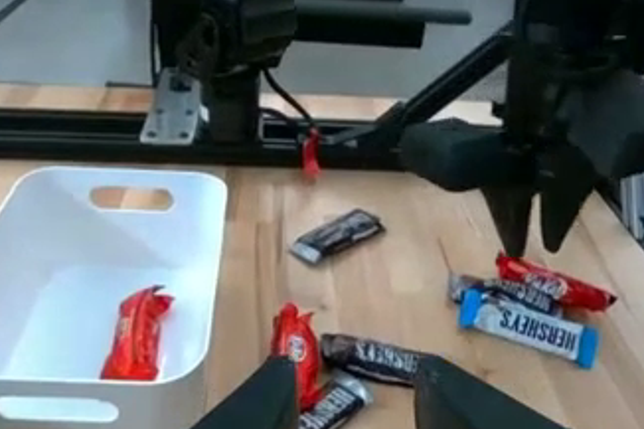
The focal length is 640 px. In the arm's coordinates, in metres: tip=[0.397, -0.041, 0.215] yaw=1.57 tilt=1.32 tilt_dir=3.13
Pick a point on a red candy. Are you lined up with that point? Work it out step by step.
Red candy: pixel (573, 293)
Going straight down, the gripper lands: below the picture
Error right in the picture ≈ 0.199 m
Error up in the picture ≈ 0.292 m
Picture right, in the arm's axes = (cos(yaw), sin(yaw)) = (cos(1.57), sin(1.57)) = (0.001, 1.000)
Picture up, in the arm's axes = (-sin(yaw), cos(yaw)) = (-1.000, 0.001)
Move = error right · picture right + error up · picture up = 0.199 · (0.001, 1.000) + 0.292 · (-1.000, 0.001) = (-0.292, 0.199) m
Target = tip + move = (0.397, -0.041) + (-0.292, 0.199) = (0.105, 0.158) m
Length of the move = √((-0.292)² + 0.199²) = 0.353 m
Lined up (within 0.02 m)? 0.353 ≥ 0.02, so no
